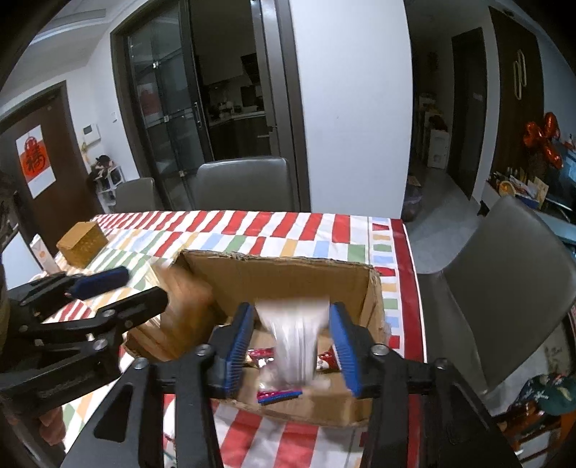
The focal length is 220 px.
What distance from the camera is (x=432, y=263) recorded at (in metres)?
1.33

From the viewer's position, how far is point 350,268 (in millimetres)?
212

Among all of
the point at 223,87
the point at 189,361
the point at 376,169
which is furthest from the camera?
the point at 223,87

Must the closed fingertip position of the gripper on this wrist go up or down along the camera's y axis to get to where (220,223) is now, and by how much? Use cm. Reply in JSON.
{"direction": "up", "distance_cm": 10.5}

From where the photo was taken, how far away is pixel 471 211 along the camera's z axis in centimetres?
175.9

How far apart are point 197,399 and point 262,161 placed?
2.315ft

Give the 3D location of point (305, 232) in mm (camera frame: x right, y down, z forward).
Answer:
(32, -37, 517)

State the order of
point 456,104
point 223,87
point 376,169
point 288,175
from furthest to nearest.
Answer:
point 223,87 → point 456,104 → point 376,169 → point 288,175

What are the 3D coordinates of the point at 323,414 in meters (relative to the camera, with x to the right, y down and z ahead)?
(0.039, 0.204, 0.216)

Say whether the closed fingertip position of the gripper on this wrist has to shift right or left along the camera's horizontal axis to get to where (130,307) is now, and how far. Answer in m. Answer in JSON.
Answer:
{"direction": "left", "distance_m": 0.094}

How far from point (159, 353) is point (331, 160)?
4.068ft

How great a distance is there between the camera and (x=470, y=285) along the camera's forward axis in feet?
1.60

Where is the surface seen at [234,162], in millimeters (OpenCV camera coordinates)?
(-193, -293, 702)

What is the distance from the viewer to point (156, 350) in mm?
201

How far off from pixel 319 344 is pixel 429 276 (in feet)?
1.81

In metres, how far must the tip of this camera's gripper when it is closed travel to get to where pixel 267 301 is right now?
0.16

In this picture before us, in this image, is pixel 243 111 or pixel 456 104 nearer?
pixel 456 104

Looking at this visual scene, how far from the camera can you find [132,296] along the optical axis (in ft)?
0.34

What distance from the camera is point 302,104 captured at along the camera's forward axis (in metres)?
1.02

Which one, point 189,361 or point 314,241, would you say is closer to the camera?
point 189,361

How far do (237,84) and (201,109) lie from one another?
241.6 centimetres

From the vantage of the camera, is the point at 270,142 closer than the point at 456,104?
Yes

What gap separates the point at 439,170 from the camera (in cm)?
259.0

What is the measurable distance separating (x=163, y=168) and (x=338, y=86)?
159.6 centimetres

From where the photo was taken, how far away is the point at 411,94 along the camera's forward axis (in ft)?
2.67

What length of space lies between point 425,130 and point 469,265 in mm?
3130

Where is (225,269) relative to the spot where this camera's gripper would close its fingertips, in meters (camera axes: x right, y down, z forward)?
(-0.080, -0.010, 0.128)
